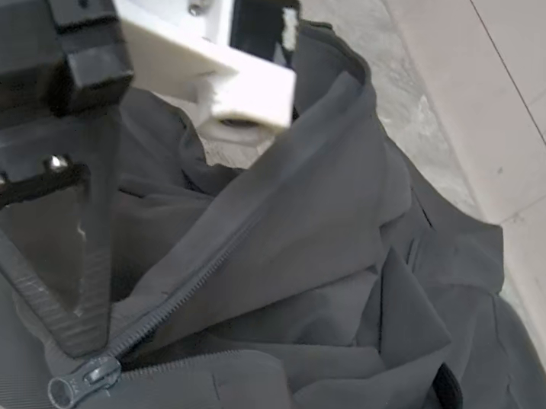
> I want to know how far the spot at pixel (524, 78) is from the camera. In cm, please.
65.6cm
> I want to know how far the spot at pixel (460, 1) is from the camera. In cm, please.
72.4cm
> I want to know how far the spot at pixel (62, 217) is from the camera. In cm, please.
17.4cm
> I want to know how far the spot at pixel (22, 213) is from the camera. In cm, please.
16.8cm
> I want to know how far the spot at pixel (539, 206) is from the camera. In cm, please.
63.2cm
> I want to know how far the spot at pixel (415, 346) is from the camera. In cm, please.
40.0cm
